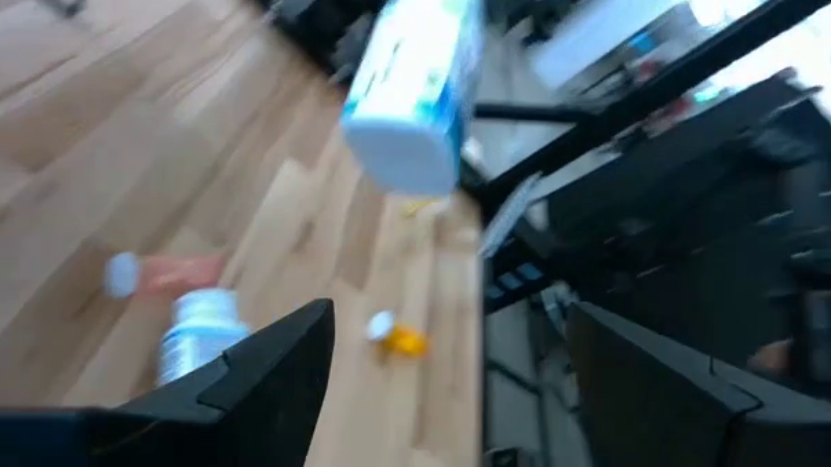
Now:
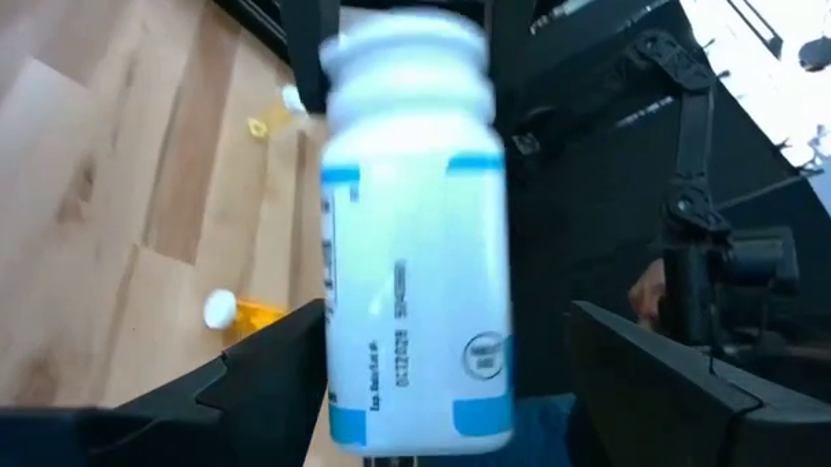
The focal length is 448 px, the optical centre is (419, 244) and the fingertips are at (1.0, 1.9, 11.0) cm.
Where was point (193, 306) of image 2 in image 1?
[361, 322]
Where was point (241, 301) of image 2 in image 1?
[396, 324]
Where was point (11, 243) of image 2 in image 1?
[271, 261]
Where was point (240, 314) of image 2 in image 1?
[393, 333]
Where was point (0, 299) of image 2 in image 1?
[264, 293]
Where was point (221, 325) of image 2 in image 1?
[377, 339]
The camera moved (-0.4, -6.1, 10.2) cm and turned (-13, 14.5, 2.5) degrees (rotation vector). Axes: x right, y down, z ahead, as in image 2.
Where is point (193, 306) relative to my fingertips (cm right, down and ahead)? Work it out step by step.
In image 1: (361, 322)
Lens distortion: small
With the camera's turn undone = (361, 322) rotated by (13, -14.5, -2.5) degrees = (242, 226)
Parallax in y = 226 - 306 = -80 px
Pixels from centre = 226 - 244 = -18 px
Depth = (focal length * move down - pixels from centre * move ahead) / parallax = (448 * (-6.1) - (-18) * 10.2) / (-80) = (-2732.8 - (-183.6)) / (-80) = -2549.2 / (-80) = 31.9 cm
Right of the camera = (x - centre x) * depth / focal length = (193 - 419) * 31.9 / 448 = -16.1 cm
Down from the camera = (y - centre y) * depth / focal length = (306 - 244) * 31.9 / 448 = 4.4 cm
From the fingertips = (right, down, depth) - fingertips = (-16.1, 4.4, 31.9) - (1.0, 1.9, 11.0) = (-17.1, 2.5, 20.9) cm
If I closed now, would that point be between the fingertips? no
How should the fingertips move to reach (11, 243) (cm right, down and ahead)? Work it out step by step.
In image 1: (271, 261)
Lens distortion: small
With the camera's turn undone = (271, 261) rotated by (13, -14.5, -2.5) degrees = (125, 163)
Parallax in x = 125 - 11 = 114 px
Pixels from centre = 125 - 419 = -294 px
Depth = (focal length * move right - pixels from centre * move ahead) / parallax = (448 * (-0.4) - (-294) * 10.2) / 114 = (-179.2 - (-2998.8)) / 114 = 2819.6 / 114 = 24.7 cm
Right of the camera: about -22.8 cm
Down from the camera: about -0.1 cm
From the fingertips = (right, down, depth) - fingertips = (-22.8, -0.1, 24.7) - (1.0, 1.9, 11.0) = (-23.8, -2.0, 13.7) cm
If I closed now, would that point be between the fingertips? no
